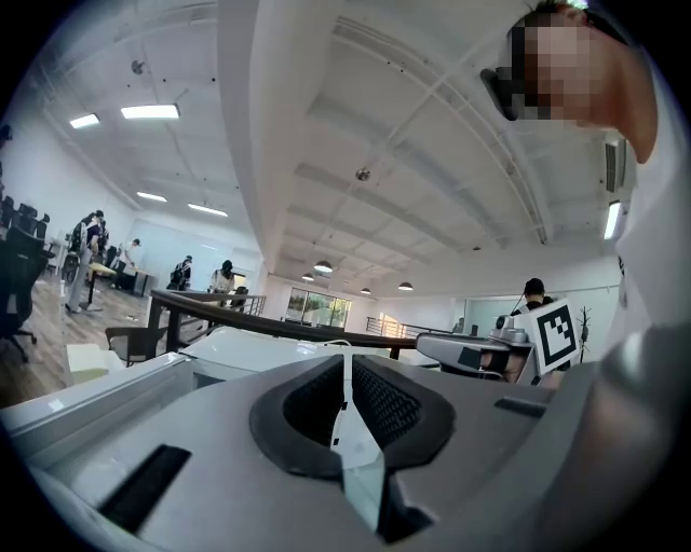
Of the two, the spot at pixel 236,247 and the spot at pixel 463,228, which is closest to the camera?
spot at pixel 463,228
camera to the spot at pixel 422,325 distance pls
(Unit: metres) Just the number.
5.69
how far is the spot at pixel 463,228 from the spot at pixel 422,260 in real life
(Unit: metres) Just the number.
2.30
